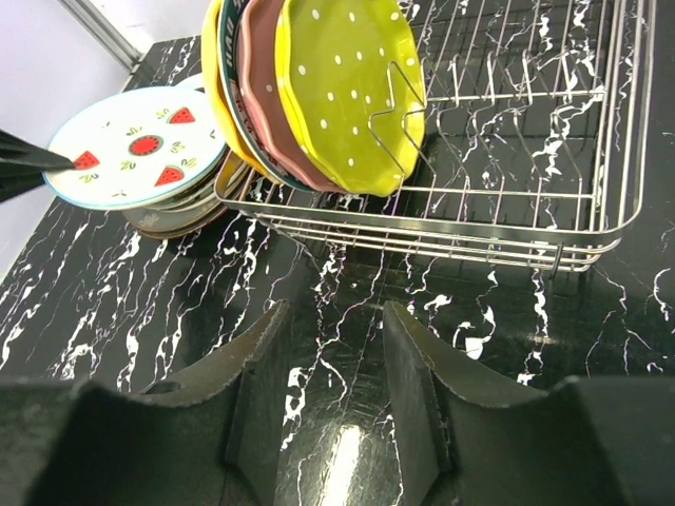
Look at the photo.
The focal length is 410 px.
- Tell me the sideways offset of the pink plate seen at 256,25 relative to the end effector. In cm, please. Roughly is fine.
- 6 centimetres left.
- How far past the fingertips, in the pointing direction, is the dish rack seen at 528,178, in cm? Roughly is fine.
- 21 centimetres.
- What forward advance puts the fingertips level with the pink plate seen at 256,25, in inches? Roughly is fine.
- 10 inches.
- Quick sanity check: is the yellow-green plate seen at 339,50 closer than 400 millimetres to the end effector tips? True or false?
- True.
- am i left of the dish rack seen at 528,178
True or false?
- True.
